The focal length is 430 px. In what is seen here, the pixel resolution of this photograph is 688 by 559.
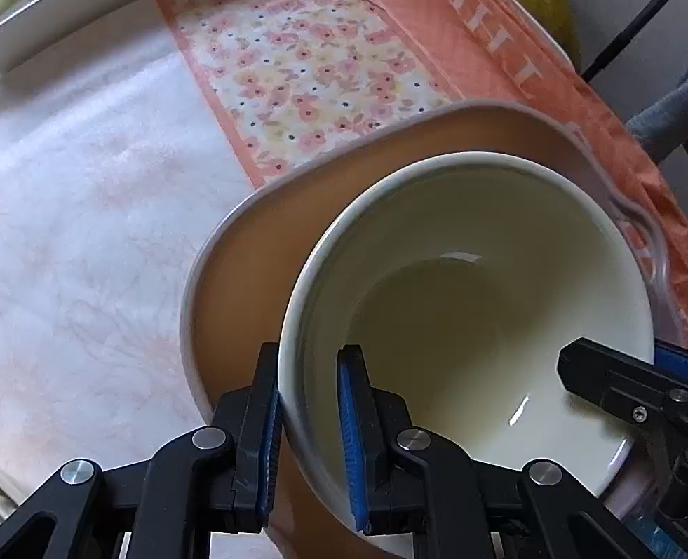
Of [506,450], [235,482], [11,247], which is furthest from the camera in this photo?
[11,247]

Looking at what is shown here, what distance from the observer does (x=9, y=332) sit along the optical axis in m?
0.169

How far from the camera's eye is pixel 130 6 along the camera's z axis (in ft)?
0.667

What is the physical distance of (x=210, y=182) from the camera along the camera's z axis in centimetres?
19.3

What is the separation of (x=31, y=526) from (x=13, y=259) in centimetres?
17.8

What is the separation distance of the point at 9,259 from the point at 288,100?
169 mm

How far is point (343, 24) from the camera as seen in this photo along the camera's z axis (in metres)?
0.215

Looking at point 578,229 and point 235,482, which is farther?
point 578,229

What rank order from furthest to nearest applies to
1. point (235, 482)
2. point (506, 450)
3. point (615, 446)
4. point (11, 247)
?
point (11, 247), point (506, 450), point (615, 446), point (235, 482)

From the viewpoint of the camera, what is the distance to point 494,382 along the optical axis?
0.156m

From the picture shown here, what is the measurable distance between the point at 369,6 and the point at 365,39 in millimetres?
29

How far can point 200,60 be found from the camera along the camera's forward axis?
20.3cm

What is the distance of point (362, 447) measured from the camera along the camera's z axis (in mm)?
80

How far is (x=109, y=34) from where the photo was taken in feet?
0.655

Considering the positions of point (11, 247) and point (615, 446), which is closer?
point (615, 446)

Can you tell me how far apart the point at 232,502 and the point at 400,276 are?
0.318 feet

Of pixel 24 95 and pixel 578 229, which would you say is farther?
pixel 24 95

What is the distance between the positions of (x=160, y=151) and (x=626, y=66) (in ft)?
2.331

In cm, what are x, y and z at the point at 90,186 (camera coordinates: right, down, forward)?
(-12.5, -4.5, 18.5)

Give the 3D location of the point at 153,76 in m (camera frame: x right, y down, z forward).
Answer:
(-0.102, -0.109, 0.199)

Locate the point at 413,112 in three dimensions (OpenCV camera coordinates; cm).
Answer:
(3.7, -8.5, 20.9)

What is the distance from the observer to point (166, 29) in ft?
0.671

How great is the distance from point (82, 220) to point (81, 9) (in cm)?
13.8
